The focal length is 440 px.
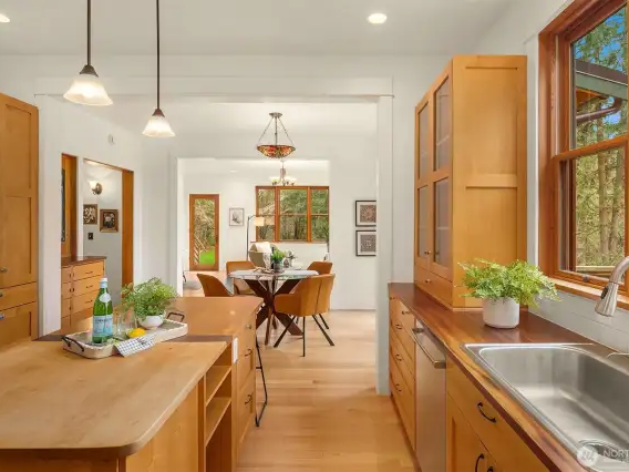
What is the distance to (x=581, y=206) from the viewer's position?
2181 mm

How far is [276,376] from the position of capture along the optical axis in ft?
12.8

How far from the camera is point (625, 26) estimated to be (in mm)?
1830

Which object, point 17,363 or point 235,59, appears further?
point 235,59

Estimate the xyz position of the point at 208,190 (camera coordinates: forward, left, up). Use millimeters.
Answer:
(11645, 2787, 1213)

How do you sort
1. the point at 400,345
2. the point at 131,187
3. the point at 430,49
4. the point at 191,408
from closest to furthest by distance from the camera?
the point at 191,408 < the point at 400,345 < the point at 430,49 < the point at 131,187

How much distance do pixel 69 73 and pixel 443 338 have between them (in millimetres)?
3556

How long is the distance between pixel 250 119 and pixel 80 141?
201 centimetres

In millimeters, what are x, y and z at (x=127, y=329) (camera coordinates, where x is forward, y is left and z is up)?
(1850, 779, -391)

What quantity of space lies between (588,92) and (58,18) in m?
3.27

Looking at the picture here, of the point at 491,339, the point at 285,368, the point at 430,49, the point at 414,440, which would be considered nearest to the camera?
the point at 491,339

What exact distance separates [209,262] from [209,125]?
6.54 meters

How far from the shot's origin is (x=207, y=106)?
5.06 metres

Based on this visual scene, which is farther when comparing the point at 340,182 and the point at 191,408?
the point at 340,182

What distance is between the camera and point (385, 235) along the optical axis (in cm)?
360

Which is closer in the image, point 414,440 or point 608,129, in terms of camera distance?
point 608,129

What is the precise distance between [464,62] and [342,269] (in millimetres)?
4757

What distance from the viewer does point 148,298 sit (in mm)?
1968

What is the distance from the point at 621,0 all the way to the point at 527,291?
51.9 inches

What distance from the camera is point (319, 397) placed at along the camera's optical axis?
3.43 metres

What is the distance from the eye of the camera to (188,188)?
1170 centimetres

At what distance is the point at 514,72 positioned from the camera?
8.12ft

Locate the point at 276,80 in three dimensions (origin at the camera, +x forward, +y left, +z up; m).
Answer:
(3.58, 0.31, 1.27)
